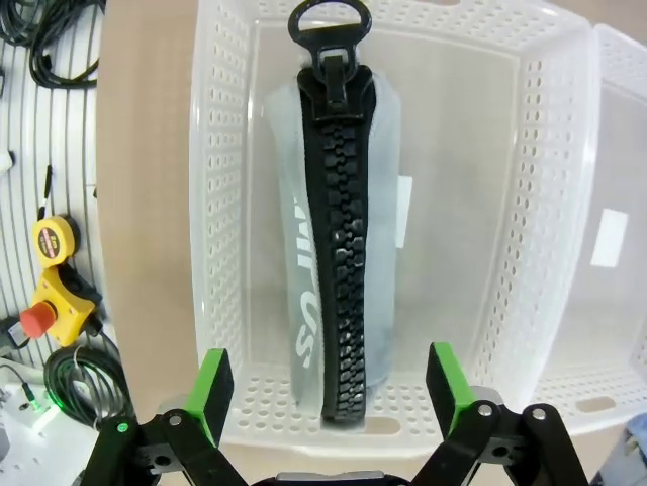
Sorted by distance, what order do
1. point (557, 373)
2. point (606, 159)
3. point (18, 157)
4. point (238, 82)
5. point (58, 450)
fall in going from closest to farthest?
point (238, 82), point (606, 159), point (557, 373), point (18, 157), point (58, 450)

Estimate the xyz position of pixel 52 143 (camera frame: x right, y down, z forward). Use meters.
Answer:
(-0.348, -0.137, 0.364)

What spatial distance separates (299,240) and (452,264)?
144mm

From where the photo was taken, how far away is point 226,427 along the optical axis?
0.23 m

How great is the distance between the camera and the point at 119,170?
0.24 metres

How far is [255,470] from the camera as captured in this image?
331 mm

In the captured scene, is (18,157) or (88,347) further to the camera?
(88,347)

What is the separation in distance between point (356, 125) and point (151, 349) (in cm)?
25.7

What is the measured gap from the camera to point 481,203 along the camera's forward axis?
0.25m

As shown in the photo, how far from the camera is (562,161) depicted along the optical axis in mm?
185

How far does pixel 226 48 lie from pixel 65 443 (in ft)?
1.92

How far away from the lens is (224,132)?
0.20 meters

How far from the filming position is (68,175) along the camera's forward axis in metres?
0.38

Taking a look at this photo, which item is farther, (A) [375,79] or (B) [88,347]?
(B) [88,347]

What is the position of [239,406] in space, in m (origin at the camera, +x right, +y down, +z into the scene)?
(-0.061, 0.113, 0.245)

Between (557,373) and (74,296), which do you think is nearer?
(557,373)

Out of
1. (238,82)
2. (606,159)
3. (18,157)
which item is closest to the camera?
(238,82)

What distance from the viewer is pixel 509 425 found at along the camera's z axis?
8.9cm

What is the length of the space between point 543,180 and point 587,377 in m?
0.21

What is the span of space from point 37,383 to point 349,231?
0.61m

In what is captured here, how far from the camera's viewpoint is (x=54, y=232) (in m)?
0.36

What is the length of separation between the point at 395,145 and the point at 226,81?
100 mm

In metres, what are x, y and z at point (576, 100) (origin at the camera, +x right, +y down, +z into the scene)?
(0.149, -0.088, 0.167)
